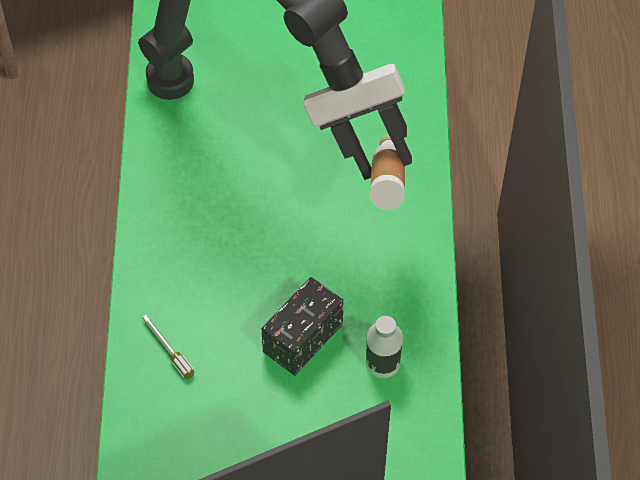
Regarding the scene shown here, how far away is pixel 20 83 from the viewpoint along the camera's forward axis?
370.9 centimetres

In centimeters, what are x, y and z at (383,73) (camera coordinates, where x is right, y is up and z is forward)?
(9.0, 23.7, 230.5)

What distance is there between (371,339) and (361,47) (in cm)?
63.1

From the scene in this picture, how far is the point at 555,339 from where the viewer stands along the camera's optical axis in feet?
8.70

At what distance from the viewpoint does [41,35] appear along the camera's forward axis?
3.78 meters

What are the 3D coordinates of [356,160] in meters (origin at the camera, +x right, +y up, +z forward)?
(0.054, 0.117, 2.381)

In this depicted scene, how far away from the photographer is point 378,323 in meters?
2.40

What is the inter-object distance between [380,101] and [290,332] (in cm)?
38.0

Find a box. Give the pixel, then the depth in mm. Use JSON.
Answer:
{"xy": [302, 325], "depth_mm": 2443}

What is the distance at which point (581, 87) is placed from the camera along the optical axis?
3.71 metres

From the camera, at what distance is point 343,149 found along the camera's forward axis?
2.37 meters

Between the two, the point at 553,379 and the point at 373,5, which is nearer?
the point at 553,379

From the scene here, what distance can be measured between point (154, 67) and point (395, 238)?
51.6 cm

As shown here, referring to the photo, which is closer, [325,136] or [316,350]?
[316,350]

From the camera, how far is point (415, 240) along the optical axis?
2.62 m

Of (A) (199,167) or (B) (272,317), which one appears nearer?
(B) (272,317)

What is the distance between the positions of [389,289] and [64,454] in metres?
0.97

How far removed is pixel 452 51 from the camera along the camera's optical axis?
3.76m

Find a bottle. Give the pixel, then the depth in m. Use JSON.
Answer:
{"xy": [387, 176], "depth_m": 2.329}
